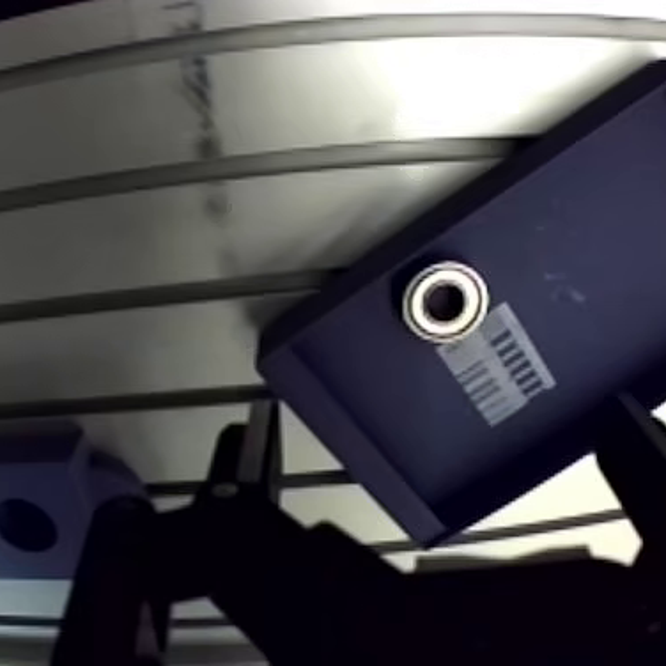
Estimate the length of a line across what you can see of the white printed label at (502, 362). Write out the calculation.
Physical size ≈ 3.7 cm
Edge pixels: (462, 389), (533, 342)
Apparent size = sqrt((533 - 462)^2 + (389 - 342)^2) = 85 px
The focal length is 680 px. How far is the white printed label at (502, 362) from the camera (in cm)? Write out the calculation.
Depth = focal length * physical size / apparent size = 680 * 3.7 / 85 = 29.6 cm
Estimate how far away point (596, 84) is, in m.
0.244
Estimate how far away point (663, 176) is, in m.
0.258
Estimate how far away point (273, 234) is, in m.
0.268
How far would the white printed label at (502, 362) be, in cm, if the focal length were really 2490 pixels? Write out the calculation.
Depth = focal length * physical size / apparent size = 2490 * 3.7 / 85 = 108.4 cm
